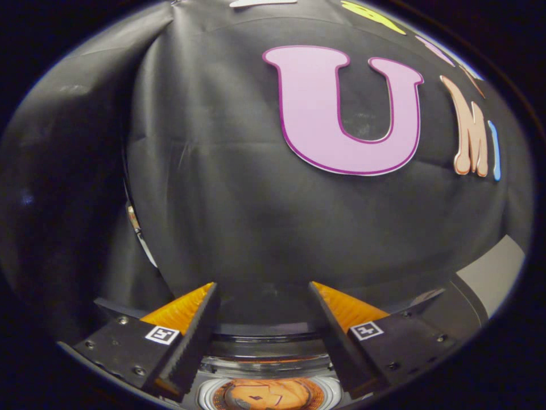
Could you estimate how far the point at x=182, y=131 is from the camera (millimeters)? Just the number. 258
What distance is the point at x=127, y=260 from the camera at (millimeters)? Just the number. 241
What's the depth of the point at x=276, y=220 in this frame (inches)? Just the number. 13.4
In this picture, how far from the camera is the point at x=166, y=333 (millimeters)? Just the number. 58
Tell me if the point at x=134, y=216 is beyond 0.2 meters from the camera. yes
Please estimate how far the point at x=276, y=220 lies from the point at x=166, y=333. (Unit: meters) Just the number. 0.291
